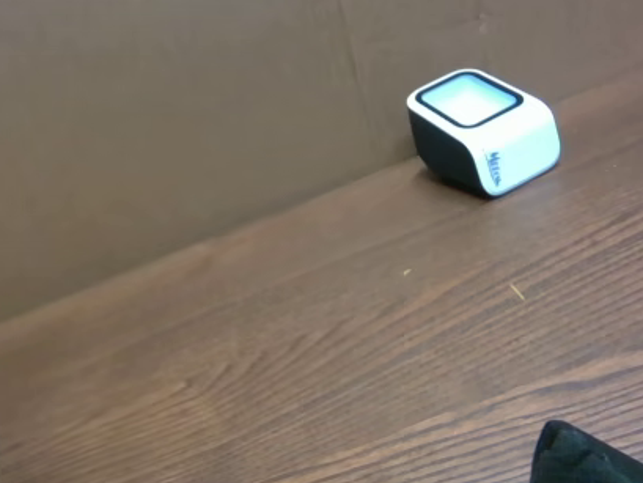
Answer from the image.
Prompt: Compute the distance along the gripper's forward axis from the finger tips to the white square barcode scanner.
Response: Still 40.0 cm.

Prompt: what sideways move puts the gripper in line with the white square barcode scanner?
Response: Roughly 20.5 cm right.

